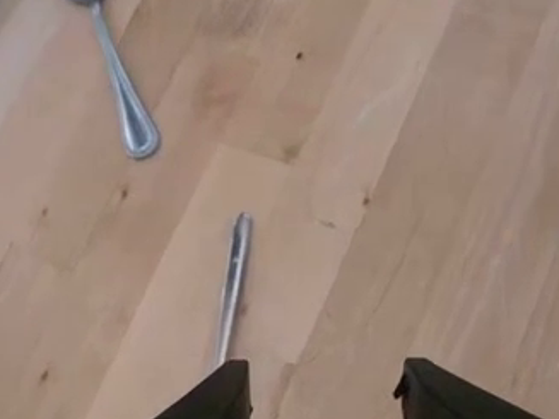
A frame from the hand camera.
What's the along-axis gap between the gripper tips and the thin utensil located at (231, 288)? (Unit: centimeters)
18.0 cm
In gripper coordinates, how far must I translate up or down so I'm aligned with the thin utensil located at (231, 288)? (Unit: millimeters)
41 mm down
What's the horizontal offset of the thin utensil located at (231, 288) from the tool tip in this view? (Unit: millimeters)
33 mm to the left
